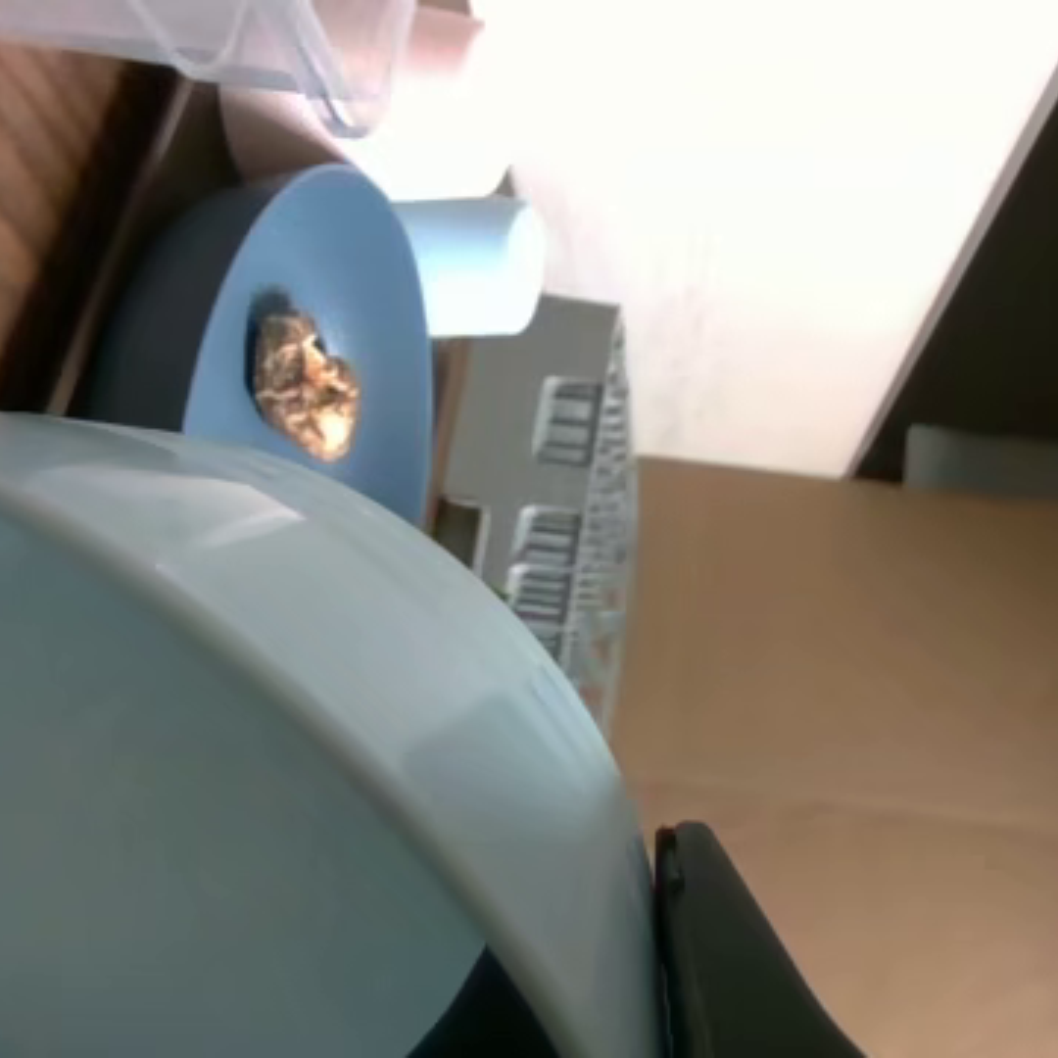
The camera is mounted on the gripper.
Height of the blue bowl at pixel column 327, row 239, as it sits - 0.05 m.
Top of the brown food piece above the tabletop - 0.03 m.
